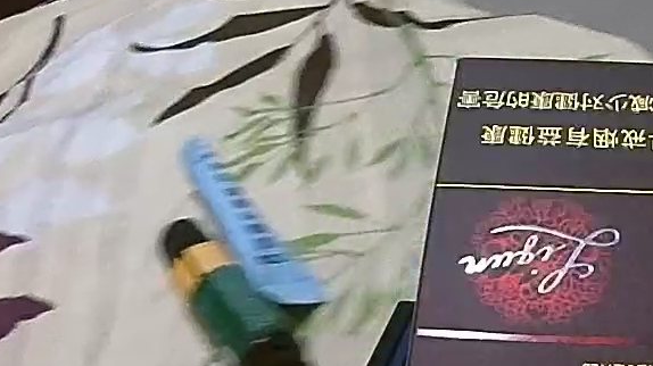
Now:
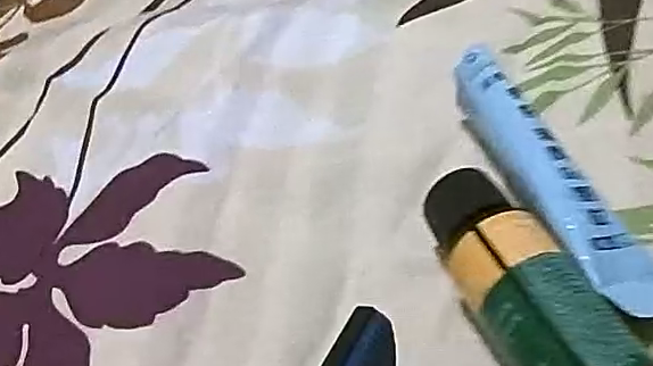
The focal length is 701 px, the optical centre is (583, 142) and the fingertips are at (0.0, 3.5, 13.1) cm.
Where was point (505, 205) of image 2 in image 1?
[203, 239]
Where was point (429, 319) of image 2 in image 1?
[165, 324]
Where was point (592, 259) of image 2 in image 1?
[254, 269]
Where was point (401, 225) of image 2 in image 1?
[151, 265]
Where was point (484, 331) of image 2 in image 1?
[194, 322]
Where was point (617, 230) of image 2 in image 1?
[279, 251]
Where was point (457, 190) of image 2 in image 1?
[177, 233]
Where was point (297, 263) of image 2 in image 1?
[88, 298]
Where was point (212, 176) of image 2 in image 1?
[30, 245]
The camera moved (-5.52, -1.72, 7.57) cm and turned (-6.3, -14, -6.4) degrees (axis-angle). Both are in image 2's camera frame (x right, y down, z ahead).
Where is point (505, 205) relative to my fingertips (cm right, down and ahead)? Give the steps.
Match in image 1: (203, 239)
Lens distortion: too large to triangulate
Depth by eye ~ 15.3 cm
Right of the camera = (x - centre x) * depth / focal length = (505 - 583) * 15.3 / 701 = -1.7 cm
Down from the camera = (y - centre y) * depth / focal length = (205 - 142) * 15.3 / 701 = 1.4 cm
From the fingertips = (right, down, depth) - fingertips = (-1.7, 1.4, 15.3) - (0.0, 3.5, 13.1) = (-1.7, -2.1, 2.2) cm
If I closed now, would that point be between the fingertips? no
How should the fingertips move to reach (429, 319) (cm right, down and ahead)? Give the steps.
Match in image 1: (165, 324)
Lens distortion: too large to triangulate
Depth by eye ~ 15.5 cm
Right of the camera ~ -3.6 cm
Down from the camera ~ 4.1 cm
From the fingertips = (right, down, depth) - fingertips = (-3.6, 4.1, 15.5) - (0.0, 3.5, 13.1) = (-3.6, 0.6, 2.4) cm
If I closed now, would that point be between the fingertips? no
